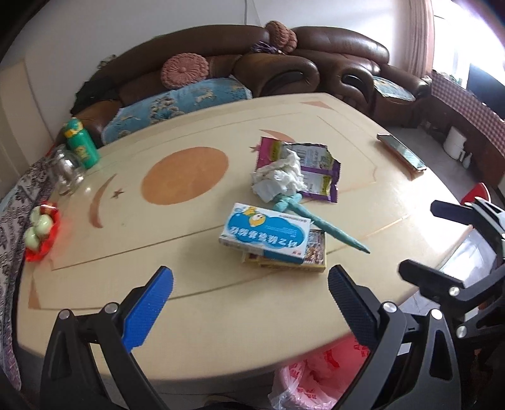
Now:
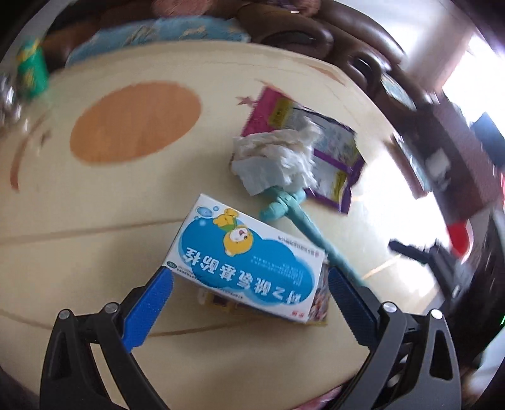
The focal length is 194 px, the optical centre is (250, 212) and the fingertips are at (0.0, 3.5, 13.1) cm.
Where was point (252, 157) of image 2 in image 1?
[261, 181]
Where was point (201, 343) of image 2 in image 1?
[245, 290]
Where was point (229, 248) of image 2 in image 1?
[252, 223]
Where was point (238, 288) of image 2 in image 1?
[259, 241]
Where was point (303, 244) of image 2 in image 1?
[295, 217]
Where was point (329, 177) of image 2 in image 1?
[317, 181]
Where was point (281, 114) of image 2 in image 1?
[276, 151]
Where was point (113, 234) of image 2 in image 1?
[188, 238]
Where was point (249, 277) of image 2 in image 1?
[264, 235]
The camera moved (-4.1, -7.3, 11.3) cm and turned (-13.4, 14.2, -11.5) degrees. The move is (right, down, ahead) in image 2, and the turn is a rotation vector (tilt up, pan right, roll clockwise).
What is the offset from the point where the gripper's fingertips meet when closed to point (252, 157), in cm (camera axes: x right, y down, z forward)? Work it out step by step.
Match in image 1: (261, 181)
Lens distortion: small
With the camera's turn undone = (261, 181) rotated by (13.4, -14.2, 11.5) degrees = (223, 129)
Disparity in x = 223 − 252 = -29 px
Pixels from centre = 223 − 250 = -27 px
Depth = (focal length × move right − pixels from centre × move ahead) / disparity = (194 × (-4.1) − (-27) × 11.3) / (-29) = (-795.4 − (-305.1)) / (-29) = -490.3 / (-29) = 16.9 cm
Right of the camera ≈ 0.2 cm
Down from the camera ≈ -5.0 cm
From the fingertips = (right, down, depth) − fingertips = (0.2, -5.0, 16.9) − (0.0, 3.5, 13.1) = (0.2, -8.5, 3.8) cm
Is that point where the fingertips would close? no
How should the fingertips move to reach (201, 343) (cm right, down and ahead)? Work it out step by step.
Match in image 1: (245, 290)
Lens distortion: too large to triangulate
Depth by eye ≈ 13.0 cm
Right of the camera ≈ -4.0 cm
Down from the camera ≈ 10.9 cm
From the fingertips = (right, down, depth) − fingertips = (-4.0, 10.9, 13.0) − (0.0, 3.5, 13.1) = (-4.0, 7.4, -0.1) cm
Is that point where the fingertips would close? no
